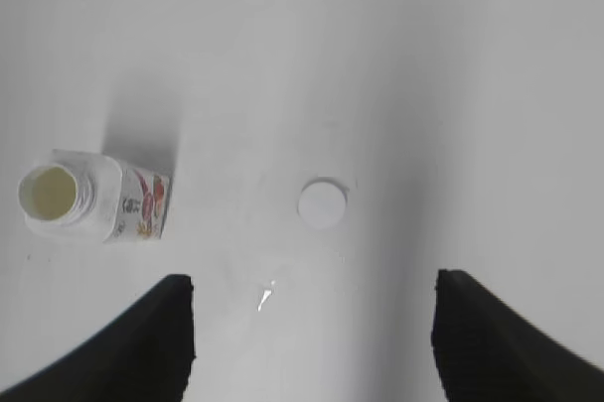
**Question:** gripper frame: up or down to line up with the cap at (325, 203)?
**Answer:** Down

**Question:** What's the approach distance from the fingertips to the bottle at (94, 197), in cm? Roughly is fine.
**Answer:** About 18 centimetres

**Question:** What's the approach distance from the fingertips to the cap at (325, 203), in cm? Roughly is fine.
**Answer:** About 26 centimetres

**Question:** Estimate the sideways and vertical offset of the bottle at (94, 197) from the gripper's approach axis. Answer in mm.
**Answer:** 130 millimetres to the left, then 44 millimetres down

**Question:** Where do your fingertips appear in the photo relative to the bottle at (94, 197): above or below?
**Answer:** Below

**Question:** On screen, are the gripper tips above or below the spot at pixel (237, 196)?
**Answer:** Below

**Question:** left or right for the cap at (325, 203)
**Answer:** Right

